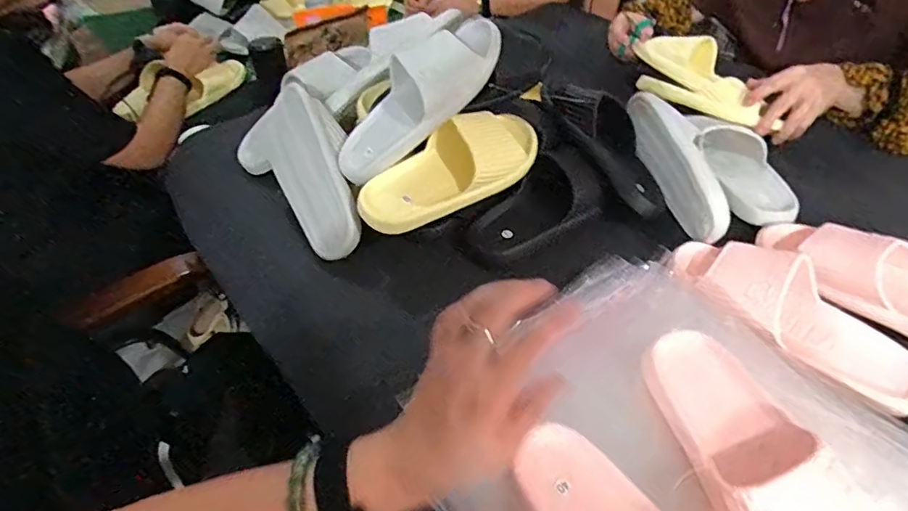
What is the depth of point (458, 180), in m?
0.627
